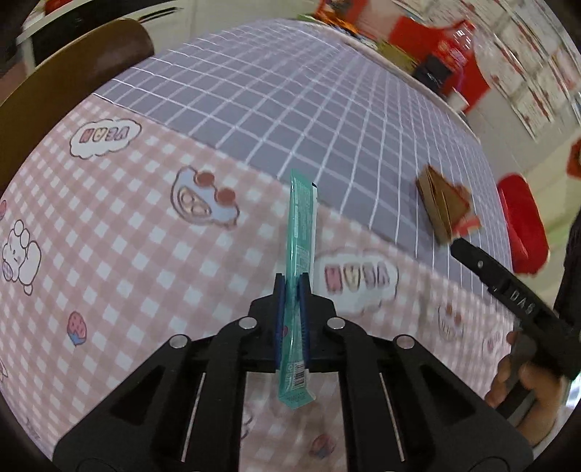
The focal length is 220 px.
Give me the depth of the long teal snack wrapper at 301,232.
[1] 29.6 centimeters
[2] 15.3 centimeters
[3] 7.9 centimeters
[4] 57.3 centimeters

[2]

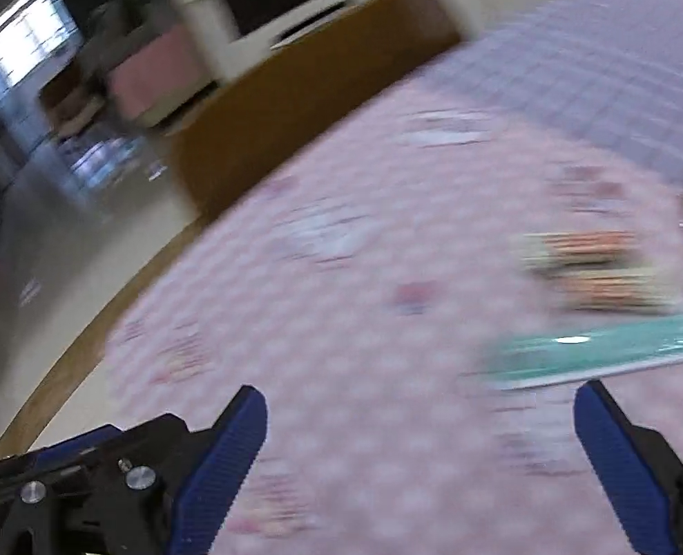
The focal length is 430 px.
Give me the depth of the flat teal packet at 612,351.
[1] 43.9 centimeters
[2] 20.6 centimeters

[2]

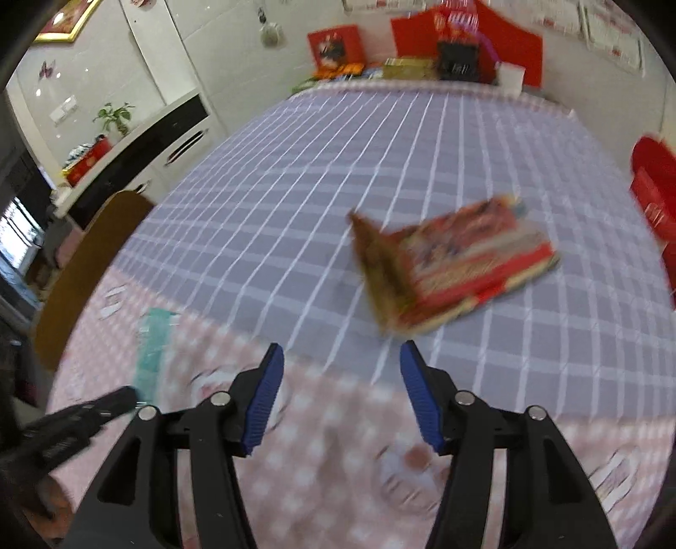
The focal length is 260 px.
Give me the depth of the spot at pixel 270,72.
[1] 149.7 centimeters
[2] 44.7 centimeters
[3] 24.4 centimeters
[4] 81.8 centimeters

[4]

